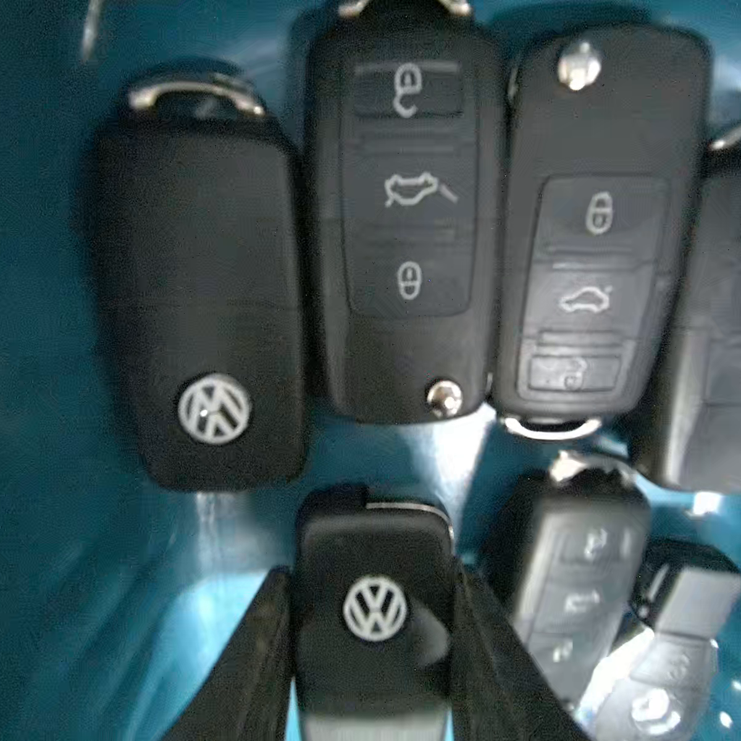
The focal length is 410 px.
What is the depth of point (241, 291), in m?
0.070
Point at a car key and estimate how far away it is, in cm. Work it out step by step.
Location: (374, 615)
Edge pixels: (293, 613), (451, 613)
Size in pixels = 451 − 293 = 158 px
Actual size ≈ 3.0 cm
Depth = focal length × actual size ÷ size in pixels = 410 × 3.0 ÷ 158 = 7.8 cm
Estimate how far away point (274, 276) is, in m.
0.070
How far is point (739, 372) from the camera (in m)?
0.077
